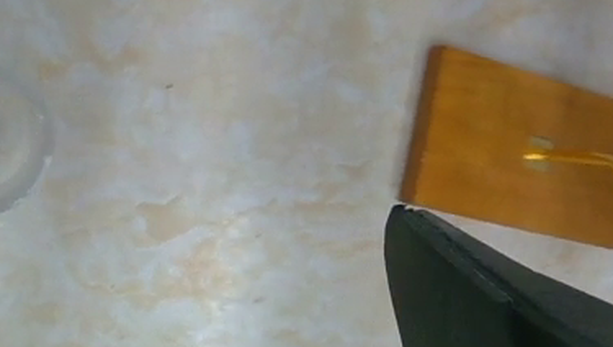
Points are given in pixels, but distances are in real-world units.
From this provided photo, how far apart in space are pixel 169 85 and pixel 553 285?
0.380m

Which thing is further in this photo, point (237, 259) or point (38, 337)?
point (237, 259)

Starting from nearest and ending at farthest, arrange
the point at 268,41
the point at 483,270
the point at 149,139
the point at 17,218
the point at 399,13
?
the point at 483,270, the point at 17,218, the point at 149,139, the point at 268,41, the point at 399,13

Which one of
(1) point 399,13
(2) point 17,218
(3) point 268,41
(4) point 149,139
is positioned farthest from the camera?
(1) point 399,13

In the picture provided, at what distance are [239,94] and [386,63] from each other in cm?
12.0

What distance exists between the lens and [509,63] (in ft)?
1.934

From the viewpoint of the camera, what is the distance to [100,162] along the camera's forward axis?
44.1cm

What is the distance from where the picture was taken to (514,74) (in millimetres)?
566

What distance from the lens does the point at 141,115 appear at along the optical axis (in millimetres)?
452

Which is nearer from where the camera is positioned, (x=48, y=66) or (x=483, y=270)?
(x=483, y=270)

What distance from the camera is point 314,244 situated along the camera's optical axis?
0.518 metres

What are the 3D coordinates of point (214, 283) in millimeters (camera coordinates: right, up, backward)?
(-64, -75, -485)

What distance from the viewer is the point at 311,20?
1.658 feet

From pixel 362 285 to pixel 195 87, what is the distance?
0.194m

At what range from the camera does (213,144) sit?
0.477 m

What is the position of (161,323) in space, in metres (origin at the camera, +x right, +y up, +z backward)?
(-0.098, -0.100, -0.469)

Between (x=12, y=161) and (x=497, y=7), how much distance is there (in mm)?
390

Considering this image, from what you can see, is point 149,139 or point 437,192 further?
point 437,192

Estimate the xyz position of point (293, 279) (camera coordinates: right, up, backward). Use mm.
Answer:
(-12, -74, -513)

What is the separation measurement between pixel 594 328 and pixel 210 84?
0.402m

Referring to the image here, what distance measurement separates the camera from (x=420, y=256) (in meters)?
0.133

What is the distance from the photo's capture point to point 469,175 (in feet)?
1.819

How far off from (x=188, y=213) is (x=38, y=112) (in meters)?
0.120
